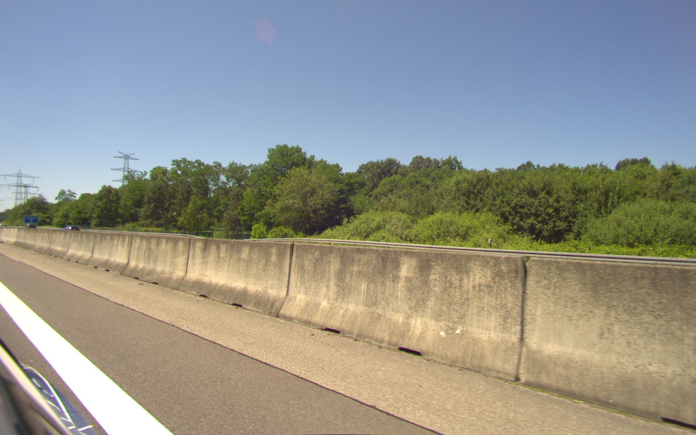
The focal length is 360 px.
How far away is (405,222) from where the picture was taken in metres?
34.2

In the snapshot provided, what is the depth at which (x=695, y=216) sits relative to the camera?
2396 centimetres

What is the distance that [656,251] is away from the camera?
60.3 feet

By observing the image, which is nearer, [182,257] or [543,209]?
[182,257]

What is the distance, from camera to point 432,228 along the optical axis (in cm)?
3362

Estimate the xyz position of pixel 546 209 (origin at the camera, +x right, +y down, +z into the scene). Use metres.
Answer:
(20.17, -0.65, 35.72)

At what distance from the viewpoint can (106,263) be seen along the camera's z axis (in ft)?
37.1

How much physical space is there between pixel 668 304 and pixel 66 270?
14049 mm

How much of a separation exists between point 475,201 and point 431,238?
10.8m

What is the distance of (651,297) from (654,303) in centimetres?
6

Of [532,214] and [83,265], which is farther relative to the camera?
[532,214]

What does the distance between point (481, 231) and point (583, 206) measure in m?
9.13

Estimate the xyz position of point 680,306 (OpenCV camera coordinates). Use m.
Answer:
(2.61, 0.68, 2.80)

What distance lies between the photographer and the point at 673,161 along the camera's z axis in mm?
56590

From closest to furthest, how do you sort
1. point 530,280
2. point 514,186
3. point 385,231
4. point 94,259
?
point 530,280 → point 94,259 → point 385,231 → point 514,186

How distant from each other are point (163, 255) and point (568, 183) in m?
38.1

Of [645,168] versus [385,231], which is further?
[645,168]

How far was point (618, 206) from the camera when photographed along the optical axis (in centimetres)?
2816

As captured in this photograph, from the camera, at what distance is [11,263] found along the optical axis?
1296 cm

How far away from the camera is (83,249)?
13535 millimetres

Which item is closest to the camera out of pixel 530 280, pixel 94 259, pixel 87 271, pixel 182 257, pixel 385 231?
pixel 530 280

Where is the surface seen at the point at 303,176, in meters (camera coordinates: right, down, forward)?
(-6.87, -6.83, 64.26)

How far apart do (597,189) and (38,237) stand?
42980 millimetres
